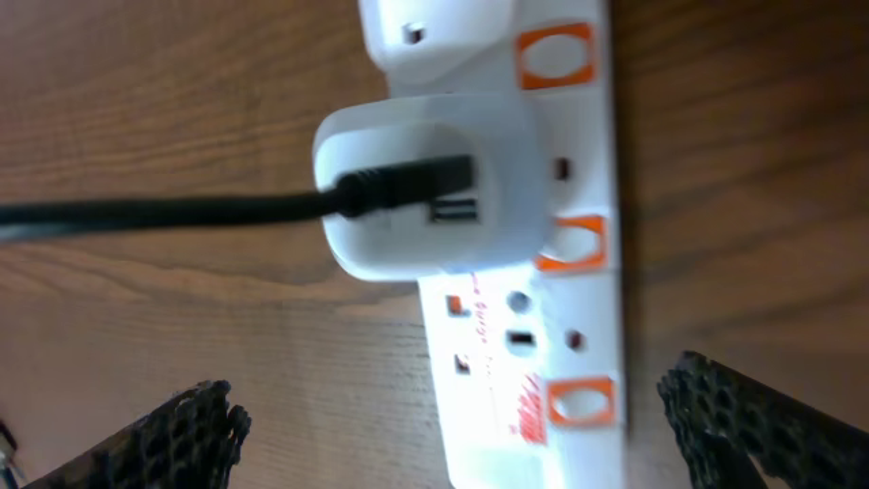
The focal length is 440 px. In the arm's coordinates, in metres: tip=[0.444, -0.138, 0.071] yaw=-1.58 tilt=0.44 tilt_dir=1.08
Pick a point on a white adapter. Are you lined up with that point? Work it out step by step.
White adapter: at (481, 230)
Where the gripper would land: (500, 307)
Gap right in the image ≈ 0.003 m
Gap up in the image ≈ 0.033 m
Image right, in the arm's axes = (cos(yaw), sin(yaw)) = (cos(-1.58), sin(-1.58)) = (-0.009, -1.000)
Image up, in the arm's axes = (-sin(yaw), cos(yaw)) = (1.000, -0.009)
Move = gap right × image right + gap up × image up = 0.003 × (-0.009, -1.000) + 0.033 × (1.000, -0.009) = (0.033, -0.003) m
New position = tip + move = (0.444, -0.138) + (0.033, -0.003) = (0.477, -0.141) m
Distance to move = √(0.033² + (-0.003)²) = 0.033 m
Lined up (within 0.02 m)? 0.033 ≥ 0.02, so no
